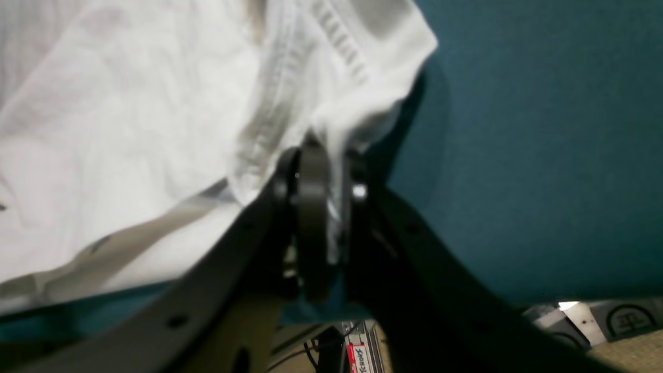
- What depth would a depth sensor at the camera report for the surface at <642, 152>? Answer in m. A rough figure will do.
= 0.10
- Find the depth of the surface at <417, 118>. Answer in m. A rough figure will do.
= 0.13
- How far is the surface at <511, 260> from me, looking through this camera? Answer in m. A rough figure will do.
= 0.11
- Depth to the surface at <504, 250>, please. Answer in m. A rough figure will do.
= 0.12
- Give the depth of the surface at <517, 281> relative to the camera. Answer in m. A rough figure will do.
= 0.12
- Along the viewing direction, how far away is the surface at <518, 255>? Answer in m. A rough figure will do.
= 0.11
- Taking 0.2 meters as the threshold, is the surface at <538, 51> beyond it from the camera?
= Nope
